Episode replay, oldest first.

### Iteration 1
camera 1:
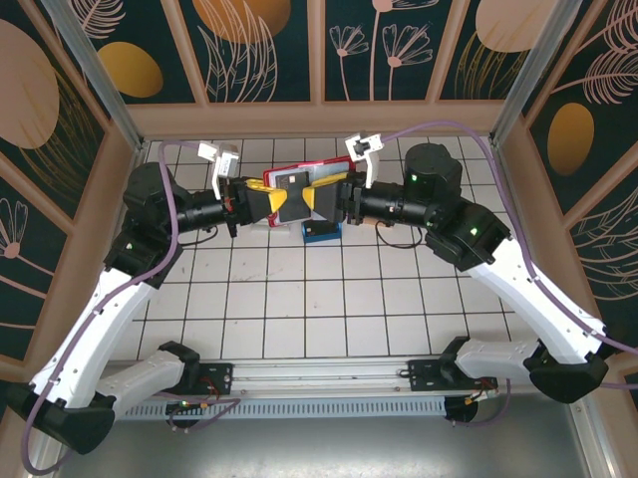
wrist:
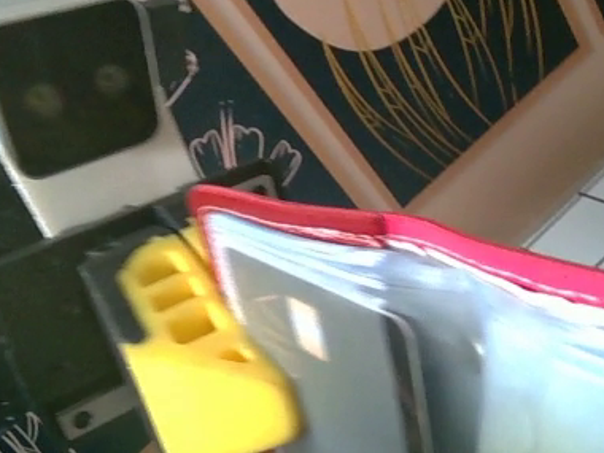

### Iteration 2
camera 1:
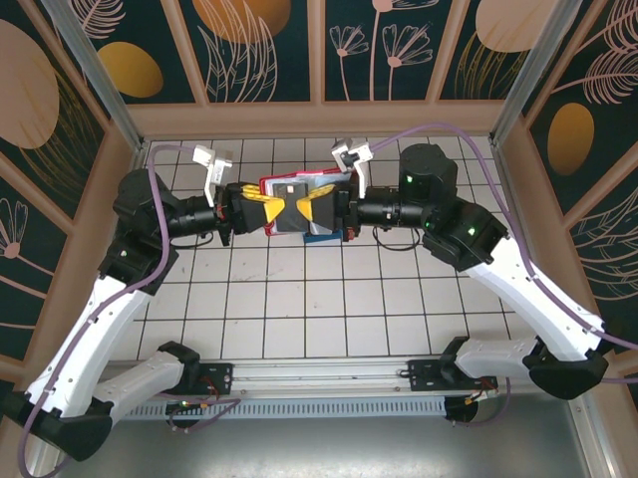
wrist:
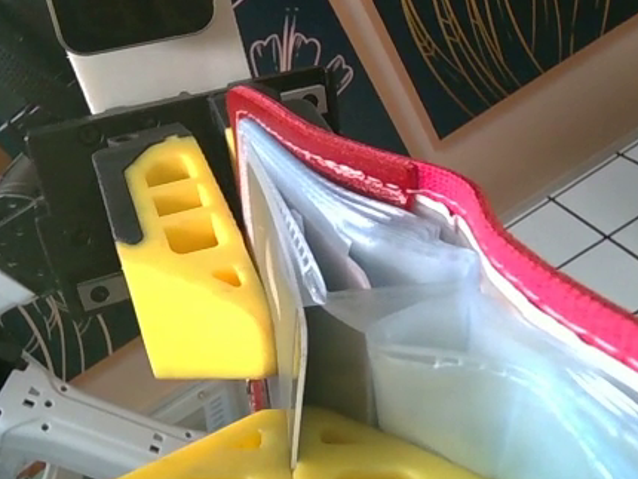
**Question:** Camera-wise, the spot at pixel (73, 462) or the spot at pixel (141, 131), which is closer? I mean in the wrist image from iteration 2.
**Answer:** The spot at pixel (141, 131) is nearer.

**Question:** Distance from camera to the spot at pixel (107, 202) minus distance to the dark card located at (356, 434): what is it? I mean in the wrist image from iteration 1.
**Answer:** Roughly 7.8 centimeters farther from the camera.

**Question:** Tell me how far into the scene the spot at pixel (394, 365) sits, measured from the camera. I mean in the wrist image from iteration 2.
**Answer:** Somewhere near 7.4 centimeters.

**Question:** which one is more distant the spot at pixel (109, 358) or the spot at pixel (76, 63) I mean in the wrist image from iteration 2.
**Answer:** the spot at pixel (109, 358)

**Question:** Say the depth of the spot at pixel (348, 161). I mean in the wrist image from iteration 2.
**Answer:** 8.5 centimeters.

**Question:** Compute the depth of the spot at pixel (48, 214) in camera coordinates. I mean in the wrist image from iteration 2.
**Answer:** 16.3 centimeters.

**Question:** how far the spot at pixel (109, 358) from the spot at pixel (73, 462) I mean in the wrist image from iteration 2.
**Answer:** approx 35.7 centimeters

